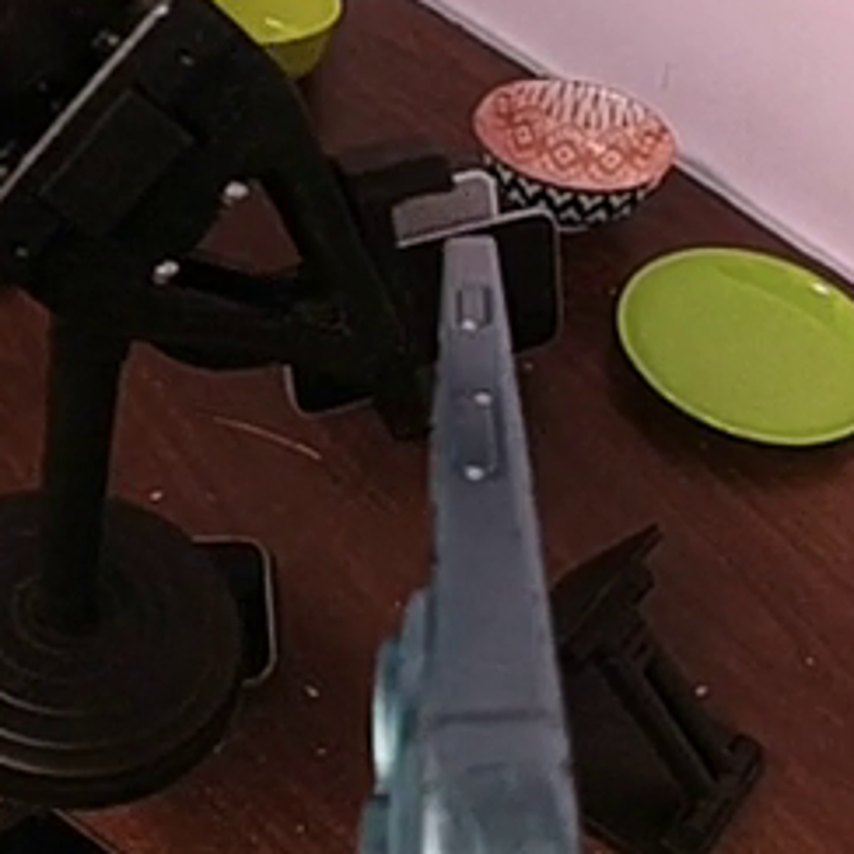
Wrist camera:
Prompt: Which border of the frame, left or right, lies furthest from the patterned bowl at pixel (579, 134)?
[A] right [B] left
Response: B

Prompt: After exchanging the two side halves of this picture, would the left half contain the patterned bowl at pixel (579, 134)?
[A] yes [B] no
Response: A

